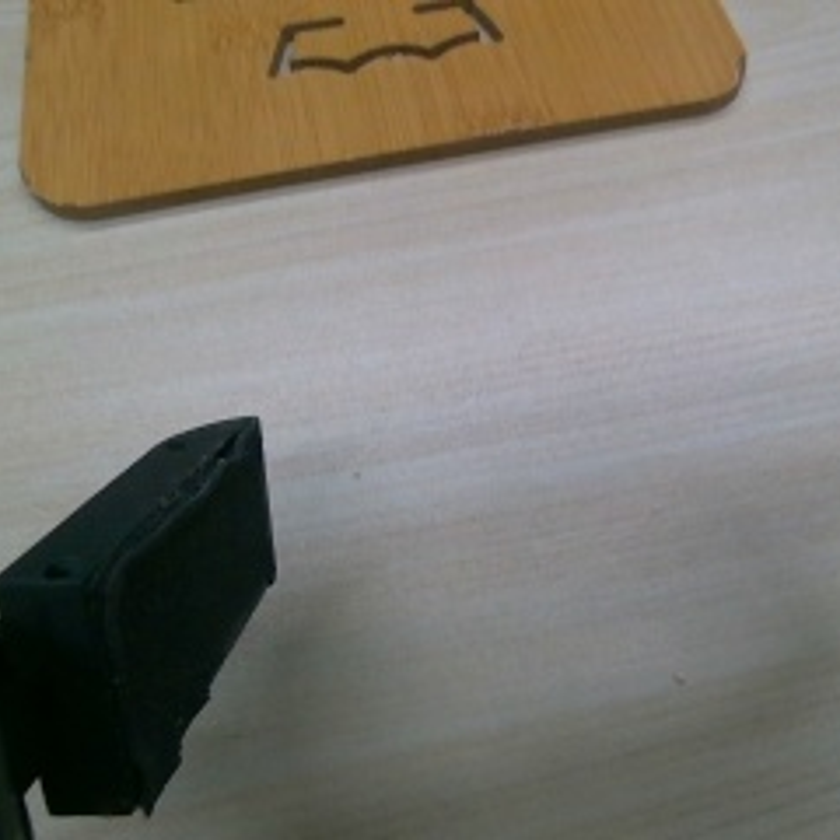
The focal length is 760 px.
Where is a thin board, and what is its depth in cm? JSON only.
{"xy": [197, 96], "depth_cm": 15.1}
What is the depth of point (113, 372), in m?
0.125
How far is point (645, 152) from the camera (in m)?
0.147
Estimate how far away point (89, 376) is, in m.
0.125
